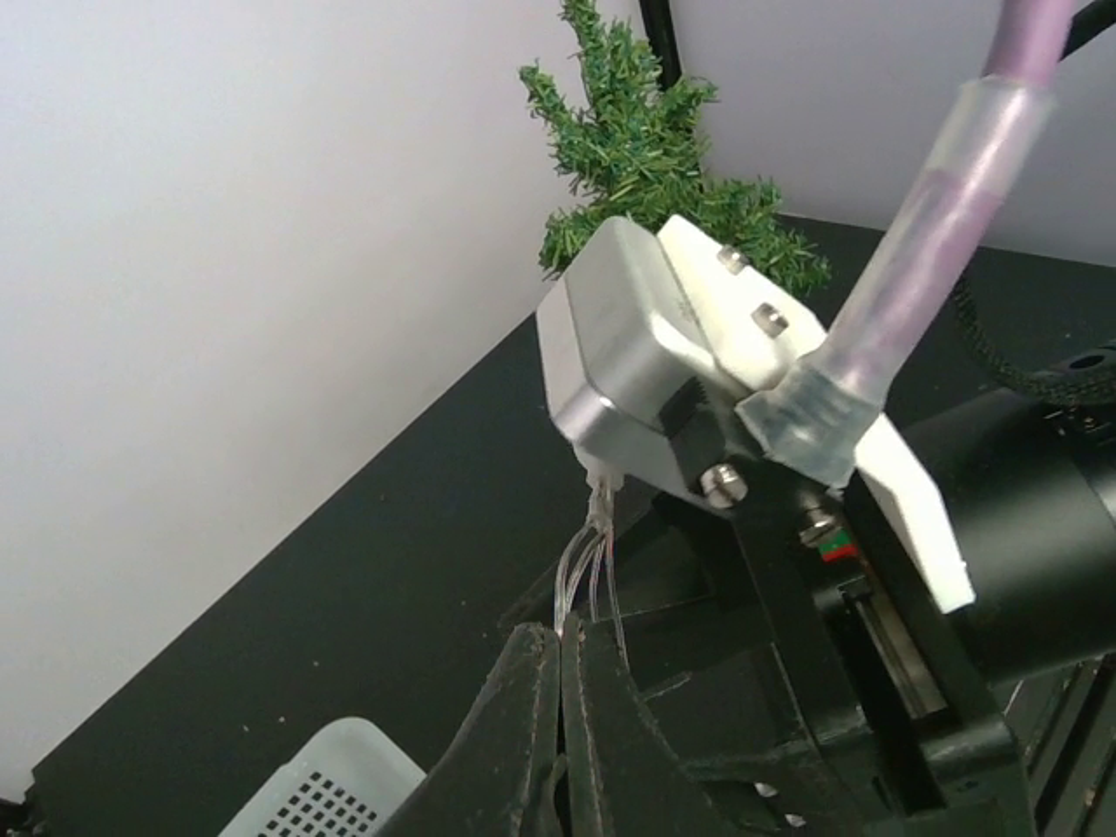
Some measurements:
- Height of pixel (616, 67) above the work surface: 0.424 m
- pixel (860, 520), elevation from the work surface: 0.444 m
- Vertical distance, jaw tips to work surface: 0.473 m
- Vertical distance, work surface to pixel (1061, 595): 0.429 m
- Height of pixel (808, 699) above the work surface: 0.442 m
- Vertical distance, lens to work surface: 0.561 m
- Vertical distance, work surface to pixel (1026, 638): 0.422 m
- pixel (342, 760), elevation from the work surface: 0.086 m
